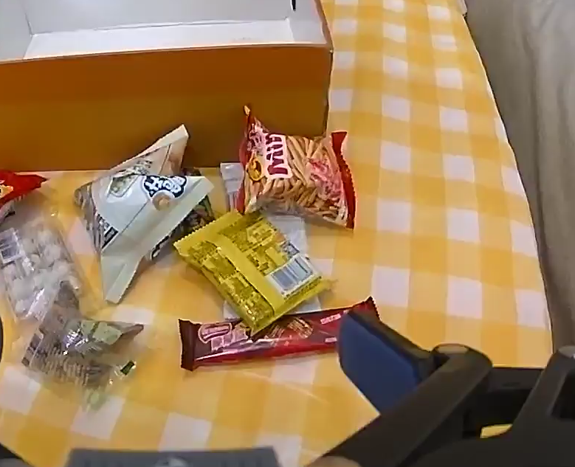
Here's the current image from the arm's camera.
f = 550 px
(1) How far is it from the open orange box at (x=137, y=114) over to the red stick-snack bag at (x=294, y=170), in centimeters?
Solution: 12.2
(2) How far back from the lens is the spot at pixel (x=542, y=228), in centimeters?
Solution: 60.5
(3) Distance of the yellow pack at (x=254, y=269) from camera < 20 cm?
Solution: No
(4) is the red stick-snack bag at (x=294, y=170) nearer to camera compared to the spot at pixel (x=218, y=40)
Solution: Yes
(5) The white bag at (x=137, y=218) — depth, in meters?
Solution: 0.342
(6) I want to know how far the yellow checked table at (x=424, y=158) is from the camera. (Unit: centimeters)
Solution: 45.6
